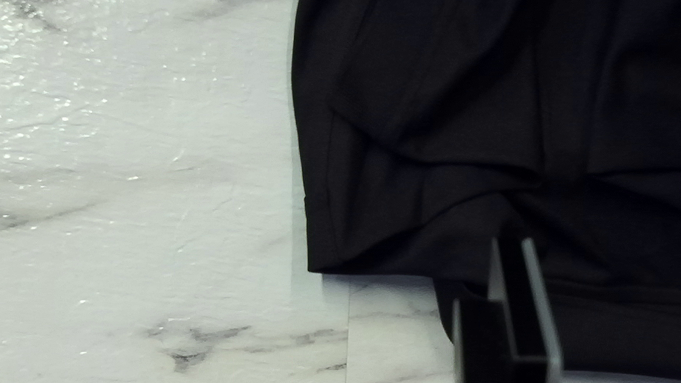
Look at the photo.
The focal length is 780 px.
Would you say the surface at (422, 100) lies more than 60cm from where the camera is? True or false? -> False
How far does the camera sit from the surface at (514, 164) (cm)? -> About 36.3cm
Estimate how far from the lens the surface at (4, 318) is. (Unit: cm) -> About 37.6cm
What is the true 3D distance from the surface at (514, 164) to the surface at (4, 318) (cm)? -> About 24.9cm
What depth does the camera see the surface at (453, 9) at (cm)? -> About 36.3cm
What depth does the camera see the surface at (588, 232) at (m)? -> About 0.369m
